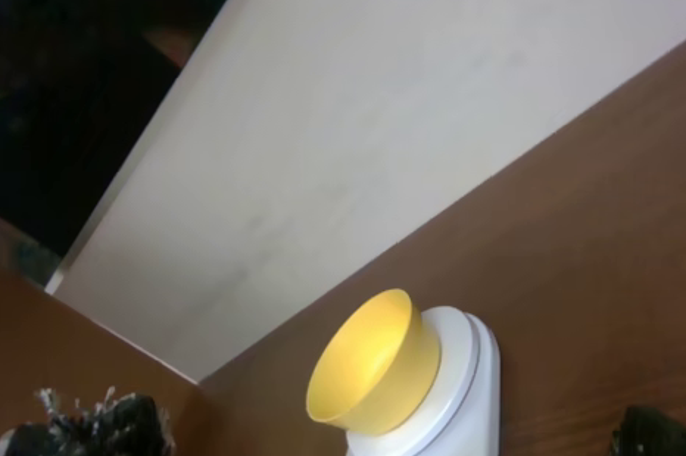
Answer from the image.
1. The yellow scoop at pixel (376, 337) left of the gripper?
yes
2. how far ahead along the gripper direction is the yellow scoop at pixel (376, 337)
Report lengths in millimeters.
approximately 279 mm
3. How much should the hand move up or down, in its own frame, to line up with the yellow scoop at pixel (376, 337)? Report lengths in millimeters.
176 mm down
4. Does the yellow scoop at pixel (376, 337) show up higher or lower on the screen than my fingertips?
higher
